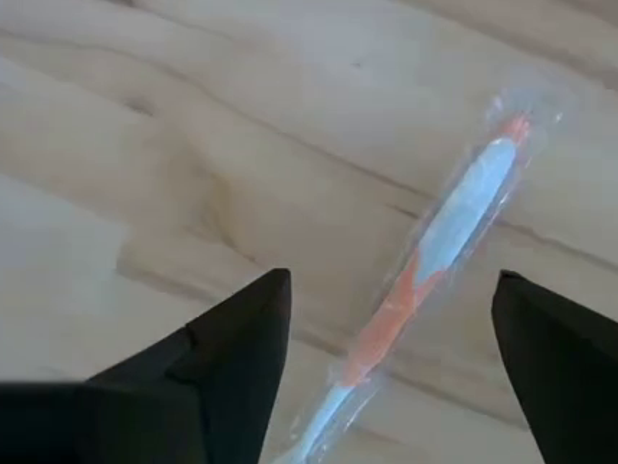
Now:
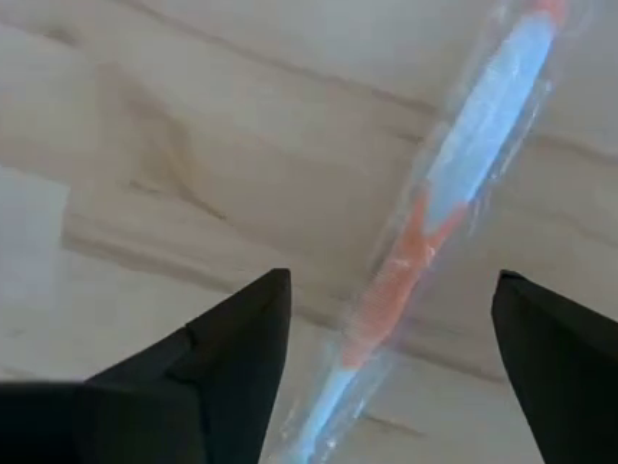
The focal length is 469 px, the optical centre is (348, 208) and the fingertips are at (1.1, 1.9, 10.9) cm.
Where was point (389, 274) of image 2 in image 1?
[384, 314]
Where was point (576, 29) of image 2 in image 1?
[533, 152]
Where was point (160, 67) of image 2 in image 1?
[216, 139]
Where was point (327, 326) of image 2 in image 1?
[331, 353]
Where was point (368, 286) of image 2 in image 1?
[366, 323]
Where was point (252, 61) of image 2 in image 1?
[289, 142]
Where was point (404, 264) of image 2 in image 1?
[396, 308]
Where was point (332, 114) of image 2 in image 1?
[347, 189]
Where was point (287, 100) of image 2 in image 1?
[313, 174]
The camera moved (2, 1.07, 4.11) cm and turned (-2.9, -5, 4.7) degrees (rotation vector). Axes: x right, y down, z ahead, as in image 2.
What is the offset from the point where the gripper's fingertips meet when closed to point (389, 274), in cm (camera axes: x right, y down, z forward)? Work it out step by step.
In image 1: (384, 314)
Lens distortion: small
Without the rotation = (384, 314) rotated by (2.9, 5, -4.7) degrees = (433, 285)
Shift in x = 433 - 389 = 44 px
Pixels from centre = 433 - 348 = 85 px
Depth = (focal length × move right - pixels from centre × move ahead) / shift = (469 × 2 - 85 × 4.11) / 44 = (938 - 349.35) / 44 = 588.65 / 44 = 13.4 cm
Right of the camera = (x - centre x) × depth / focal length = (389 - 348) × 13.4 / 469 = 1.2 cm
Down from the camera = (y - centre y) × depth / focal length = (274 - 208) × 13.4 / 469 = 1.9 cm
From the fingertips = (right, down, depth) - fingertips = (1.2, 1.9, 13.4) - (1.1, 1.9, 10.9) = (0.1, 0.0, 2.5) cm
Between the fingers? no
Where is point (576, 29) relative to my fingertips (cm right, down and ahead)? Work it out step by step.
In image 1: (533, 152)
Lens distortion: small
Without the rotation = (533, 152) rotated by (2.9, 5, -4.7) degrees = (577, 108)
Shift in y = 108 - 29 = 79 px
Pixels from centre = 108 - 208 = -100 px
Depth = (focal length × move down - pixels from centre × move ahead) / shift = (469 × 1.07 - (-100) × 4.11) / 79 = (501.83 - (-411)) / 79 = 912.83 / 79 = 11.6 cm
Right of the camera = (x - centre x) × depth / focal length = (576 - 348) × 11.6 / 469 = 5.6 cm
Down from the camera = (y - centre y) × depth / focal length = (29 - 208) × 11.6 / 469 = -4.4 cm
From the fingertips = (right, down, depth) - fingertips = (5.6, -4.4, 11.6) - (1.1, 1.9, 10.9) = (4.5, -6.3, 0.7) cm
Between the fingers? no
